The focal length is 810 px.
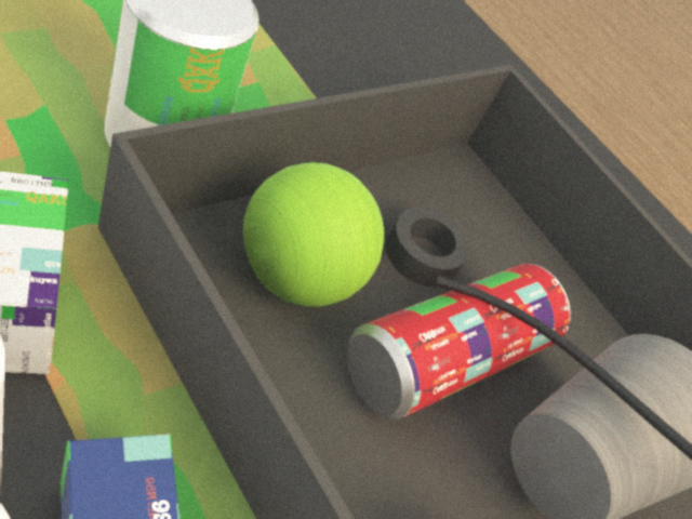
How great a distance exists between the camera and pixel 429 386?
1.363 feet

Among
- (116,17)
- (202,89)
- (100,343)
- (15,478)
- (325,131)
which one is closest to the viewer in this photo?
(15,478)

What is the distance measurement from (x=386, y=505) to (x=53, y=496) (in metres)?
0.161

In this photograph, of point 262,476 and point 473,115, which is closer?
point 262,476

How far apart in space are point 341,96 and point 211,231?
113 mm

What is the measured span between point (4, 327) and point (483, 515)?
0.257 m

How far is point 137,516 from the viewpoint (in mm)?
326

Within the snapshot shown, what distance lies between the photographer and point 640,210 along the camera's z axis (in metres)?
0.518

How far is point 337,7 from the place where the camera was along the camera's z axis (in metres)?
0.692

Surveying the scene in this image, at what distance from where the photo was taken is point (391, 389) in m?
0.416

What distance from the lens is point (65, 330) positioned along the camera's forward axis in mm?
416

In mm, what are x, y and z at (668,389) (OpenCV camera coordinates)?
(164, 66, 409)

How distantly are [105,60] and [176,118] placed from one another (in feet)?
0.416

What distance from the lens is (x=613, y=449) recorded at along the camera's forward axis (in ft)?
1.260

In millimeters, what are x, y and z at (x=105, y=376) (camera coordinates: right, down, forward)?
(-122, 59, 407)

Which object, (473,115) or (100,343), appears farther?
(473,115)

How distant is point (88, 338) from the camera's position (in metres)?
0.417
